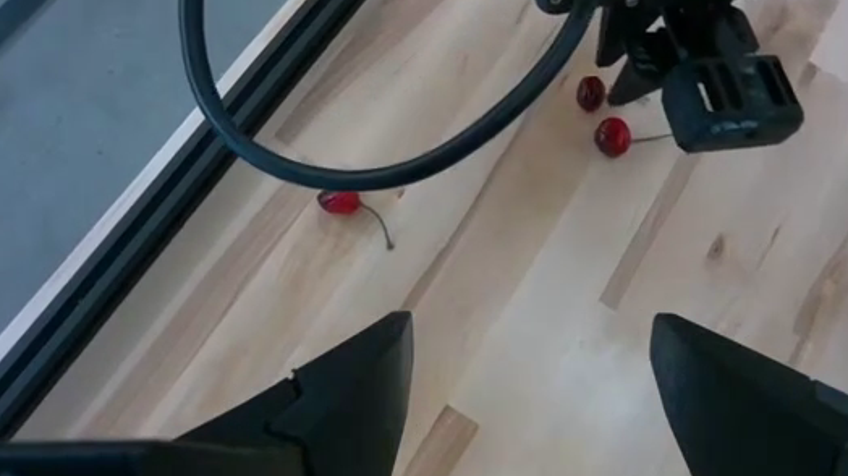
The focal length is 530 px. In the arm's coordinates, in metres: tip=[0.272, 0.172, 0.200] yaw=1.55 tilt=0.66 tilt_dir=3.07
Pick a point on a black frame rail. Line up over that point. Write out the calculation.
Black frame rail: pixel (59, 334)
Spot straight below the gripper: (492, 384)
Offset right in the image ≈ -0.231 m
Offset up in the image ≈ 0.024 m
Image right, in the arm's axes = (cos(yaw), sin(yaw)) = (cos(1.55), sin(1.55)) = (0.021, 1.000)
Image up, in the arm's axes = (-sin(yaw), cos(yaw)) = (-1.000, 0.021)
Move = offset right × image right + offset up × image up = -0.231 × (0.021, 1.000) + 0.024 × (-1.000, 0.021) = (-0.029, -0.230) m
Goal = tip + move = (0.272, 0.172) + (-0.029, -0.230) = (0.243, -0.058) m
Distance to move = √((-0.029)² + (-0.230)²) = 0.232 m
Lined up before moving (within 0.02 m)? 0.232 ≥ 0.02, so no
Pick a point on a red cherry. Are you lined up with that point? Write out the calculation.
Red cherry: pixel (591, 86)
Spot straight below the gripper: (492, 384)
Offset right in the image ≈ 0.063 m
Offset up in the image ≈ 0.181 m
Image right, in the arm's axes = (cos(yaw), sin(yaw)) = (cos(1.55), sin(1.55)) = (0.021, 1.000)
Image up, in the arm's axes = (-sin(yaw), cos(yaw)) = (-1.000, 0.021)
Move = offset right × image right + offset up × image up = 0.063 × (0.021, 1.000) + 0.181 × (-1.000, 0.021) = (-0.180, 0.067) m
Goal = tip + move = (0.272, 0.172) + (-0.180, 0.067) = (0.092, 0.239) m
Distance to move = √((-0.180)² + 0.067²) = 0.192 m
Lined up (within 0.02 m)? 0.192 ≥ 0.02, so no
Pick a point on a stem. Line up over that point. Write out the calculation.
Stem: pixel (390, 245)
Spot straight below the gripper: (492, 384)
Offset right in the image ≈ -0.060 m
Offset up in the image ≈ 0.080 m
Image right, in the arm's axes = (cos(yaw), sin(yaw)) = (cos(1.55), sin(1.55)) = (0.021, 1.000)
Image up, in the arm's axes = (-sin(yaw), cos(yaw)) = (-1.000, 0.021)
Move = offset right × image right + offset up × image up = -0.060 × (0.021, 1.000) + 0.080 × (-1.000, 0.021) = (-0.081, -0.058) m
Goal = tip + move = (0.272, 0.172) + (-0.081, -0.058) = (0.191, 0.114) m
Distance to move = √((-0.081)² + (-0.058)²) = 0.100 m
Lined up before moving (within 0.02 m)? 0.100 ≥ 0.02, so no
